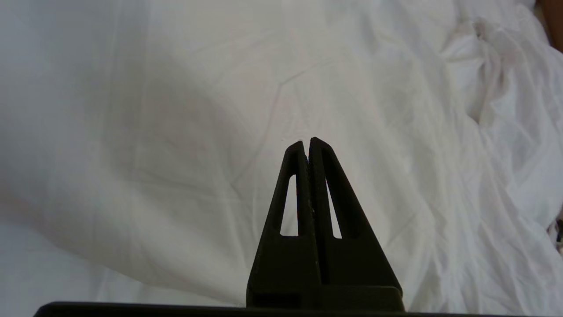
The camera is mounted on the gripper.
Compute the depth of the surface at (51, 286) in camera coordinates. Close to 0.177 m.
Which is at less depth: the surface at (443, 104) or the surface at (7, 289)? The closer one is the surface at (7, 289).
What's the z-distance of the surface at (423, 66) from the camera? Close to 0.361 m.
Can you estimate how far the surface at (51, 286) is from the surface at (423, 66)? approx 0.422 m
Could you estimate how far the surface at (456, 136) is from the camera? Roughly 0.367 m.
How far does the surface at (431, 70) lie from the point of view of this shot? 0.363 m from the camera.
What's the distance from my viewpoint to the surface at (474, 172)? Approximately 0.397 m.
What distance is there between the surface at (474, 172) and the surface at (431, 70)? That's roughly 0.156 m.
